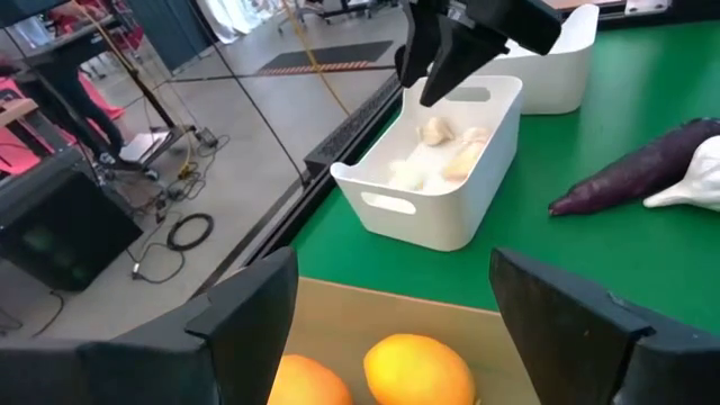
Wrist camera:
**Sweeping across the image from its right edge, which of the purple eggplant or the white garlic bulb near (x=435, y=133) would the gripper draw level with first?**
The purple eggplant.

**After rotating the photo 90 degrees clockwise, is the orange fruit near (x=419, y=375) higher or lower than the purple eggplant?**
Higher.

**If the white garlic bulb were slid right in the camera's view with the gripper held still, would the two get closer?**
No.

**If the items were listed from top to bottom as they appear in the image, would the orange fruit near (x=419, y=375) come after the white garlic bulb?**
Yes.

